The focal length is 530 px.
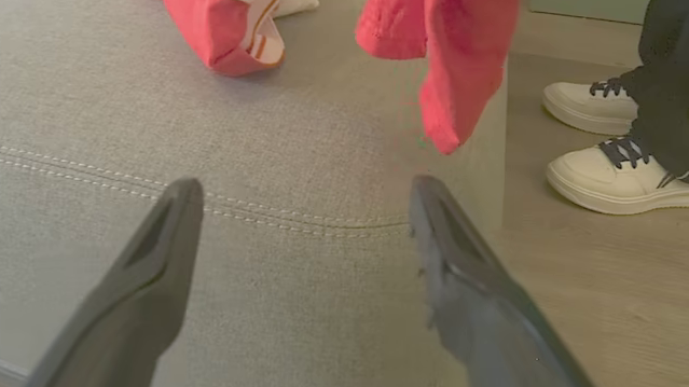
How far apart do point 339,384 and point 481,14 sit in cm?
23.8

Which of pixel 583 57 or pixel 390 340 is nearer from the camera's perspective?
pixel 390 340

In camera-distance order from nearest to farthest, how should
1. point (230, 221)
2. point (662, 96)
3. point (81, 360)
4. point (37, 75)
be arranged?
point (81, 360) → point (230, 221) → point (37, 75) → point (662, 96)

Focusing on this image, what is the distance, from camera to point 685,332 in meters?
0.684

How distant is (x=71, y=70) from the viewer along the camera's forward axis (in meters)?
0.361

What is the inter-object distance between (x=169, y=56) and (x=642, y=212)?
77.8 centimetres

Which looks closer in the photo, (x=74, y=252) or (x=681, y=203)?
(x=74, y=252)

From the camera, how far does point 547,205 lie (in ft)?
2.828

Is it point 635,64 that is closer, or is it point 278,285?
point 278,285

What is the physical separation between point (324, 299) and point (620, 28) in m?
1.460

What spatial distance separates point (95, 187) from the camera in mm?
317

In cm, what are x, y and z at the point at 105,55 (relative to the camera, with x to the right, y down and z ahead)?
(-17.7, -10.1, 37.1)

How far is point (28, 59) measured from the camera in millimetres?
371

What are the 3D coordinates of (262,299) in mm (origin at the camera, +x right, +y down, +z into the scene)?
(-48, 61, 314)

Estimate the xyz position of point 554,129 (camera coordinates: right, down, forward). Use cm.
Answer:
(40.2, -12.3, 102.6)

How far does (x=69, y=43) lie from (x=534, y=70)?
1.077 metres

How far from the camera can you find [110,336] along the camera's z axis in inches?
2.88

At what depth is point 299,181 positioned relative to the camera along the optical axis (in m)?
0.311

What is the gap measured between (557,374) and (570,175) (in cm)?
84.5

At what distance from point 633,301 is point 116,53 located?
2.254 feet

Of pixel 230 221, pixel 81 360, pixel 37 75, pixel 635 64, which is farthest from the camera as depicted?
pixel 635 64

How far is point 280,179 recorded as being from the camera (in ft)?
1.021

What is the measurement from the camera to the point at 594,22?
1.469m
